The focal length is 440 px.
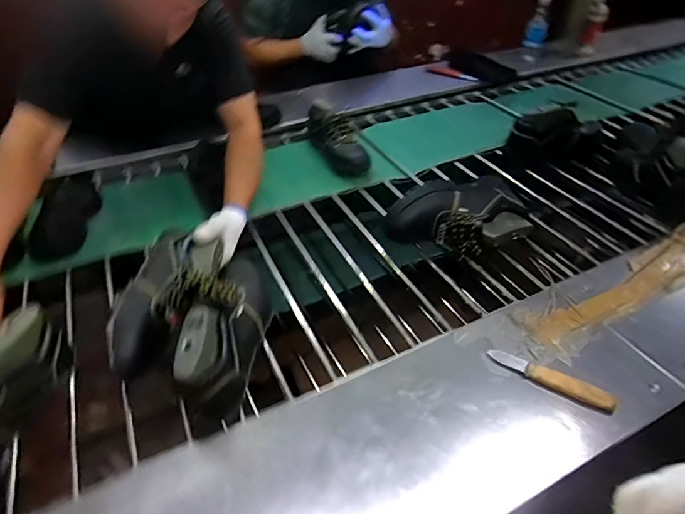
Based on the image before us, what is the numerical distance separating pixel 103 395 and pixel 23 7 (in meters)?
0.942

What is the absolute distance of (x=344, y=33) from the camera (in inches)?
59.03

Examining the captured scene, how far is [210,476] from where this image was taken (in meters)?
0.516

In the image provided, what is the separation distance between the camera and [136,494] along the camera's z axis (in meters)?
0.499

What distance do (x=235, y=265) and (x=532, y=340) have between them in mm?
497

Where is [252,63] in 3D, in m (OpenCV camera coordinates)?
(-0.345, -0.741, 1.695)

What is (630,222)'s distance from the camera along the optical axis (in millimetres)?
1121

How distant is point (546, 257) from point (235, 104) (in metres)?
0.697

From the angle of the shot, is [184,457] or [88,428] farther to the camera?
[88,428]

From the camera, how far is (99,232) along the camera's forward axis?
92.6 centimetres

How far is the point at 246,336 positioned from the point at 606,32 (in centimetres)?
181.0

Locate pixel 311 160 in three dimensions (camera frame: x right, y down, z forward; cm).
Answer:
(-7.9, -24.4, 112.1)

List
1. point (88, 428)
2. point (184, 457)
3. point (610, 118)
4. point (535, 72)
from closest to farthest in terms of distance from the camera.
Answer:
1. point (184, 457)
2. point (88, 428)
3. point (610, 118)
4. point (535, 72)

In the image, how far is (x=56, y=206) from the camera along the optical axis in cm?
101.1

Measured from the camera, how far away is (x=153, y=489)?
1.648 feet

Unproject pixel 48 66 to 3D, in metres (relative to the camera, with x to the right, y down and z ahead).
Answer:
(-0.769, -0.500, 1.158)

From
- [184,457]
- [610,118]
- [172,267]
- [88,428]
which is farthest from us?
[610,118]

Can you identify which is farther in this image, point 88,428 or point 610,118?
point 610,118

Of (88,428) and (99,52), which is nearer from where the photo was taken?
(88,428)

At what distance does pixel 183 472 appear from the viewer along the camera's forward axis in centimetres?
52.3

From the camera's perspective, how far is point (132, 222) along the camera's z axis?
959mm

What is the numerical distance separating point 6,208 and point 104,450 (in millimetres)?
470

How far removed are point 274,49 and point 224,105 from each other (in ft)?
2.632
